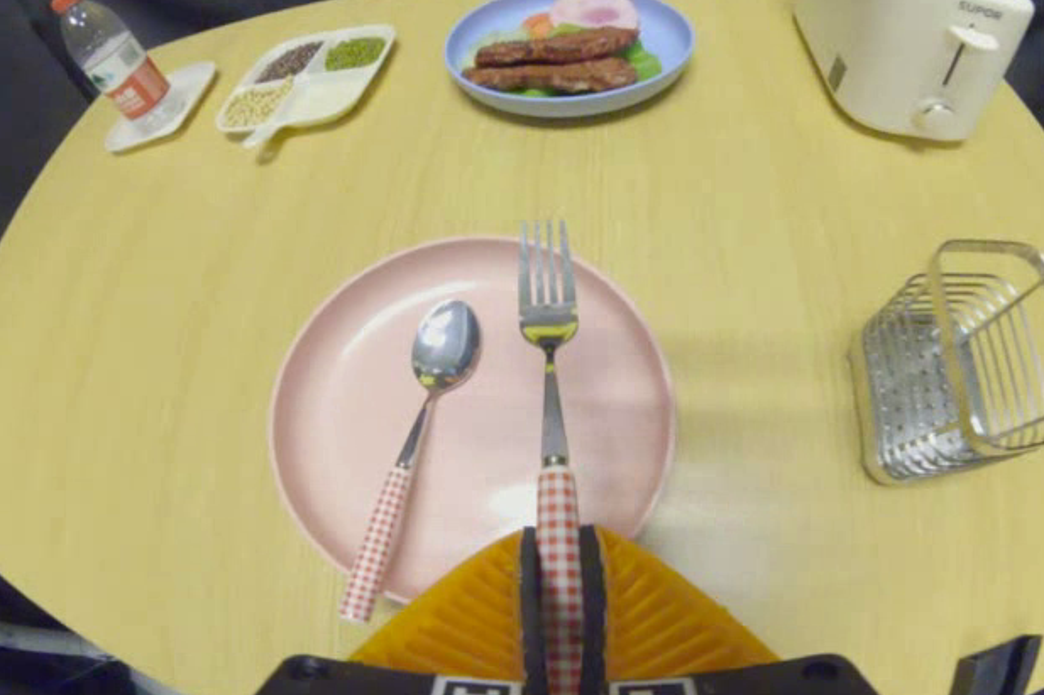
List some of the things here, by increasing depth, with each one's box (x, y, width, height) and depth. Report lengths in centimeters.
1. pink plate: [269, 237, 406, 363]; 27.1 cm
2. spoon: [340, 299, 141, 323]; 27.8 cm
3. grilled meat: [464, 56, 174, 39]; 35.0 cm
4. grilled meat: [475, 27, 163, 41]; 36.7 cm
5. white divided tray: [215, 24, 181, 111]; 39.7 cm

